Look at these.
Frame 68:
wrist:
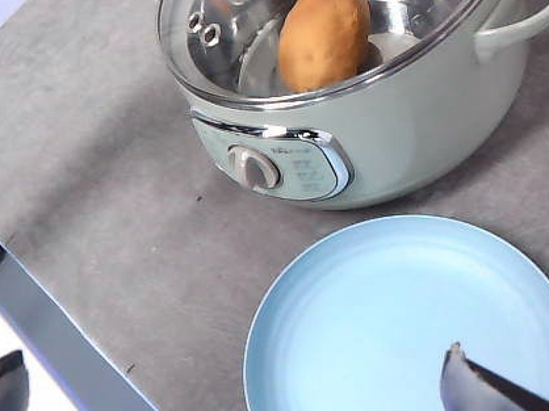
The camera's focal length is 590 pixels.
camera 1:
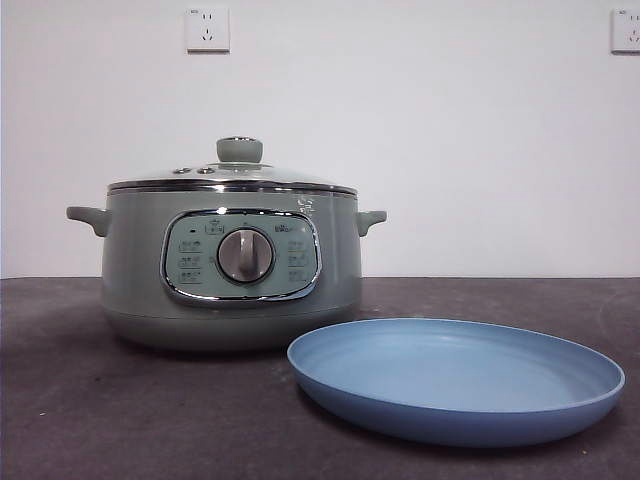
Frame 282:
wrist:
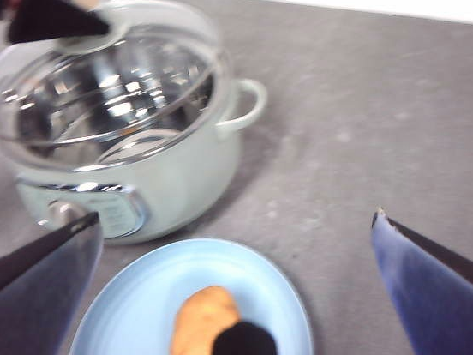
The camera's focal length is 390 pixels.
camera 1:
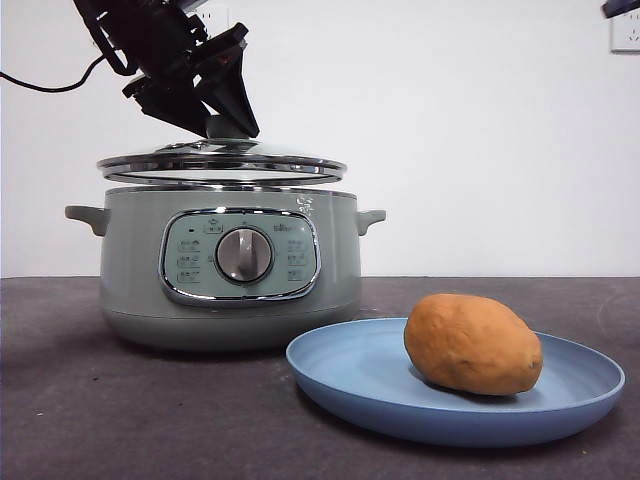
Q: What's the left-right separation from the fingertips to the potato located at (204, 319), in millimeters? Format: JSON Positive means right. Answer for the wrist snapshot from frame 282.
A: {"right_mm": -26}
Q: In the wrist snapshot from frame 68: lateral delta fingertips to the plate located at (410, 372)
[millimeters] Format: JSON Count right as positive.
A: {"right_mm": 110}
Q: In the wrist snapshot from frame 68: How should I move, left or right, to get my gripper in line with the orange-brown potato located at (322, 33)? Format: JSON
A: {"value": "right"}
